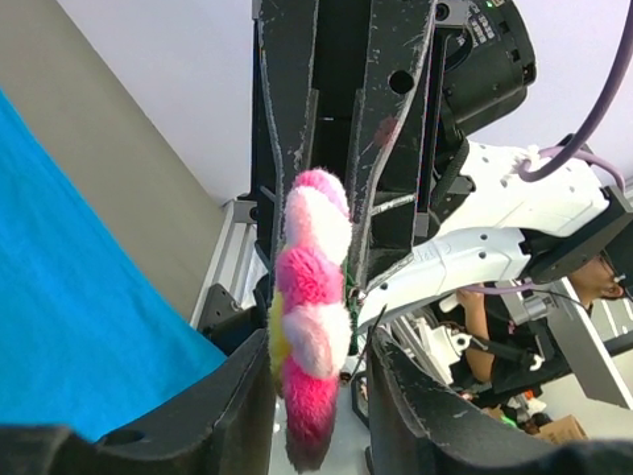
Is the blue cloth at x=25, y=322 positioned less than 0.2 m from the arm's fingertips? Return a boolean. False
